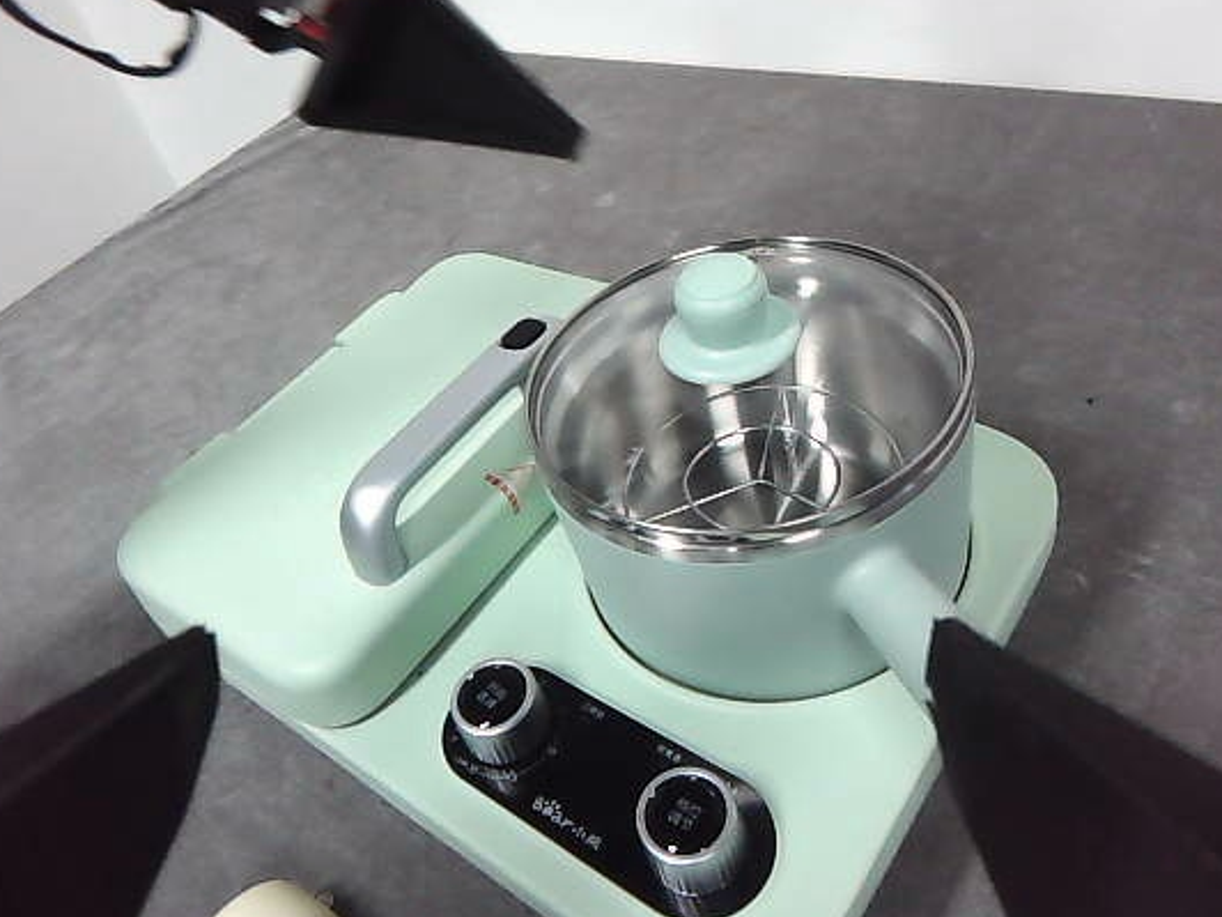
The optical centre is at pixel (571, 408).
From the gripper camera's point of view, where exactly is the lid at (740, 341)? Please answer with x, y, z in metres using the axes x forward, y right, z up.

0.342, 0.056, 0.022

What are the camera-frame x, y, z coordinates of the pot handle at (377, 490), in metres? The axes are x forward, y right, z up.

0.402, -0.075, -0.032

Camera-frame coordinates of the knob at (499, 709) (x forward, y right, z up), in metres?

0.374, -0.026, -0.109

